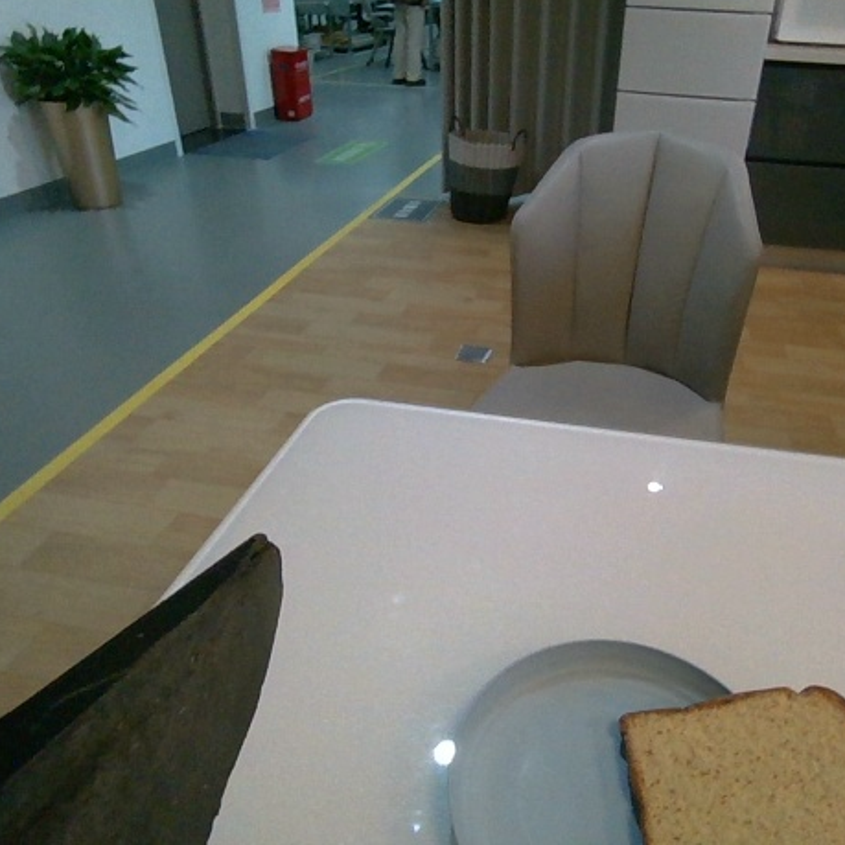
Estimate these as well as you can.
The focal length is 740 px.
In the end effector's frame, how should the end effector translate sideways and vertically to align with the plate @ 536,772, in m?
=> 0.006m right, 0.350m down
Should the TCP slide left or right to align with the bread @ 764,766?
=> Right
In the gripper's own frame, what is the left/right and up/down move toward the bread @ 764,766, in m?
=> 0.137m right, 0.318m down
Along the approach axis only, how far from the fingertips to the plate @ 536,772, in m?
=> Around 0.204m
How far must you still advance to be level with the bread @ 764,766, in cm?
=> Around 18.6cm
